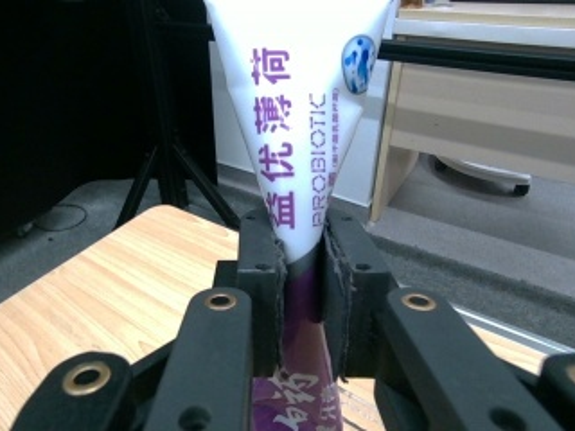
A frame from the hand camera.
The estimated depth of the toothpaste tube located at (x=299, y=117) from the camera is 0.08 m.
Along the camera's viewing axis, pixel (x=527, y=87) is 1.07 m out.
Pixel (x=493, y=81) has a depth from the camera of 1.10 m.
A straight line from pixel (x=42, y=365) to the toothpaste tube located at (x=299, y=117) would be 0.37 m long.
